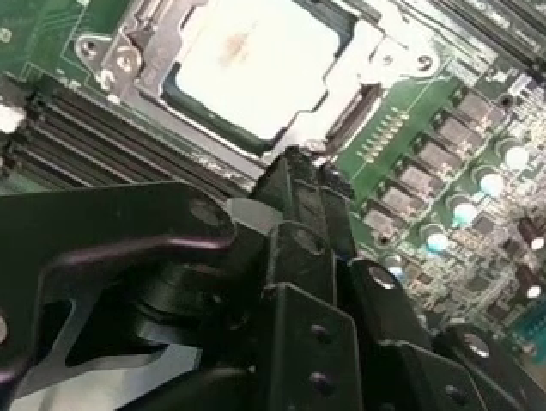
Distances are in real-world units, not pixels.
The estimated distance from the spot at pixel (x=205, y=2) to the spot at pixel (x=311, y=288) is 12.8 cm.
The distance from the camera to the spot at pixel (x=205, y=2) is 20.8 cm.
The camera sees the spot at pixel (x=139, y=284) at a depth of 10.5 cm.
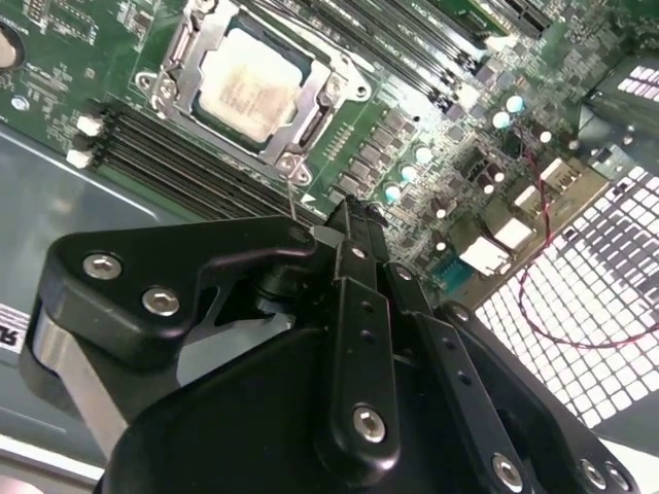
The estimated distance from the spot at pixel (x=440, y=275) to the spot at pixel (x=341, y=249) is 15.6 cm.
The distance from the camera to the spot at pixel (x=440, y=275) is 25.8 cm.
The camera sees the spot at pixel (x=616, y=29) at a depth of 18.6 cm.
